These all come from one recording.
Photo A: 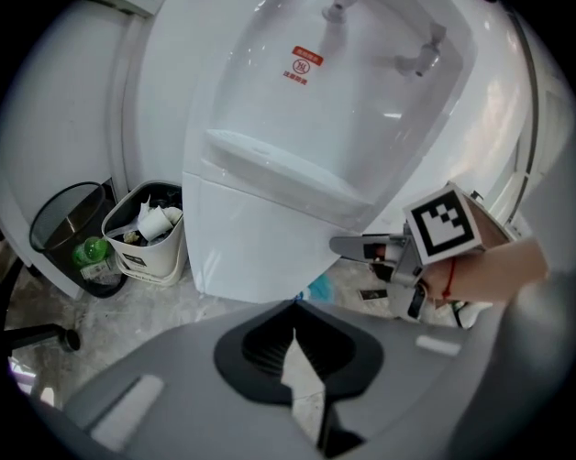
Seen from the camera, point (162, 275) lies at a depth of 0.28 meters.
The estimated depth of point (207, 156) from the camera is 0.13 meters.
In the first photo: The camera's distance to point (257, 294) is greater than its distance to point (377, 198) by 0.18 meters.
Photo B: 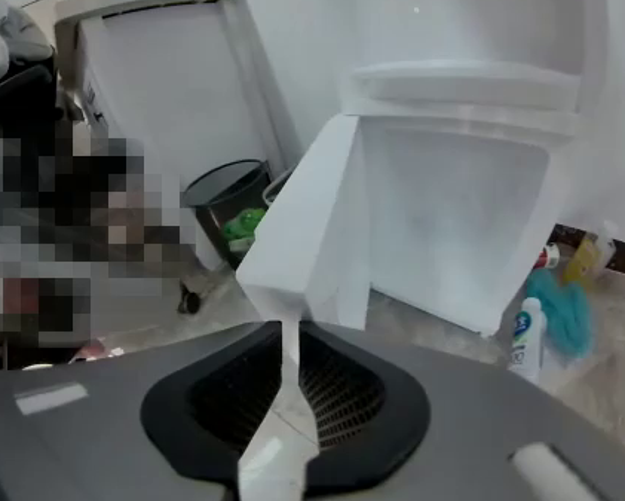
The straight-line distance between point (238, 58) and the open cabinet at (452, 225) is 0.71 meters.
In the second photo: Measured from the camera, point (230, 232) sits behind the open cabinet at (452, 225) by 0.29 meters.
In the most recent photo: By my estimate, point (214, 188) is 0.63 meters from the camera.
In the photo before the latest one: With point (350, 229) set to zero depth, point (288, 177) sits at -0.09 meters.
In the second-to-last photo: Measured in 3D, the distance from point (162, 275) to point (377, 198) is 0.50 meters.
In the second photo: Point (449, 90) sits 0.16 meters from the camera.
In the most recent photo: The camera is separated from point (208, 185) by 0.60 meters.
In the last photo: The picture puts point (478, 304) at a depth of 0.37 meters.
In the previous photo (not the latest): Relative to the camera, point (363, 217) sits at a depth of 0.21 meters.
